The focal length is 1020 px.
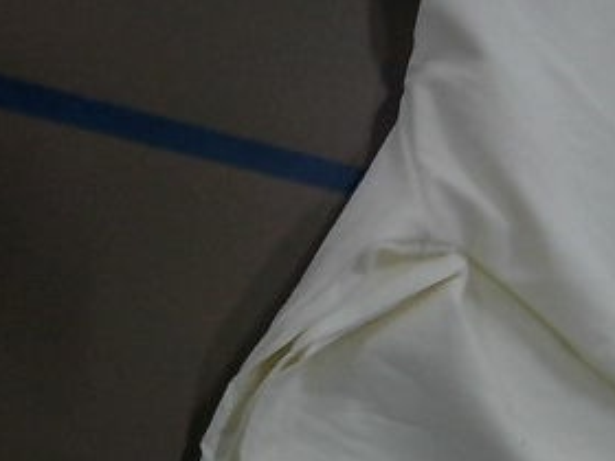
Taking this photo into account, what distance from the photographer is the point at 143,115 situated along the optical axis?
0.313 m

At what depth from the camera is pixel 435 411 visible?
1.039 feet

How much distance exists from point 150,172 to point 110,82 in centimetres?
3.0

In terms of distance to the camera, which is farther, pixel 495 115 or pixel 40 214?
pixel 495 115

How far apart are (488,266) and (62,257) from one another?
0.441ft

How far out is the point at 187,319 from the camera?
305mm

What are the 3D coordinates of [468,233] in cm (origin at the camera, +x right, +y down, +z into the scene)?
(5.3, 0.1, 33.4)

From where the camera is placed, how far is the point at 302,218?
322mm

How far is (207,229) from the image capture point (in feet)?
1.027

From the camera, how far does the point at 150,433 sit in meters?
0.296

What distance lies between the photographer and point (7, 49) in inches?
12.14

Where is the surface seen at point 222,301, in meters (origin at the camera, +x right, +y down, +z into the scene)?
(-0.025, 0.022, 0.310)

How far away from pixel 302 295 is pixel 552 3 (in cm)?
14.7

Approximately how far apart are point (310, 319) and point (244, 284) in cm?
2.3

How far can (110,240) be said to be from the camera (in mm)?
304

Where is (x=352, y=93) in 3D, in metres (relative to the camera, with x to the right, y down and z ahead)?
(0.015, -0.045, 0.337)

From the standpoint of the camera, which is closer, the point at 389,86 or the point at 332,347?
the point at 332,347

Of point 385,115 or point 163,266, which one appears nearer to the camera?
point 163,266

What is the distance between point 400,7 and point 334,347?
12.0 centimetres

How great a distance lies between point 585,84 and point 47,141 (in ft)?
0.606

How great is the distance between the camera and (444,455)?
315 mm
